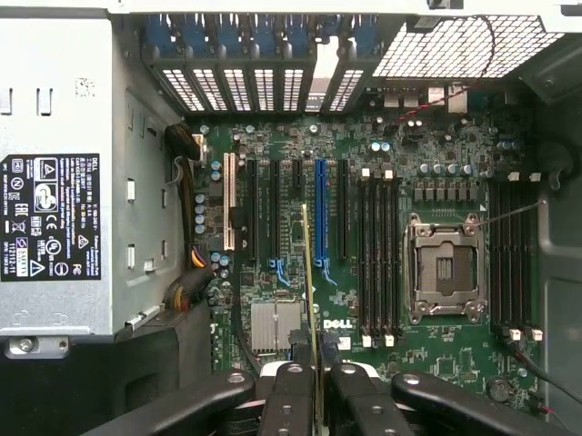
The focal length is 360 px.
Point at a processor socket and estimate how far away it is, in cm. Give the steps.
Pixel: (443, 254)
Edge pixels: (443, 225), (445, 315)
Apparent span = sqrt((445 - 443)**2 + (315 - 225)**2) = 90 px
Real span ~ 8.3 cm
Depth = focal length * real span / apparent span = 360 * 8.3 / 90 = 33.2 cm
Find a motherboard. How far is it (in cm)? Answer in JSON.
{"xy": [416, 282], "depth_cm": 32.8}
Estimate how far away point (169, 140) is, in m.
0.268
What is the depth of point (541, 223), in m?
0.336
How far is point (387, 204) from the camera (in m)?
0.330
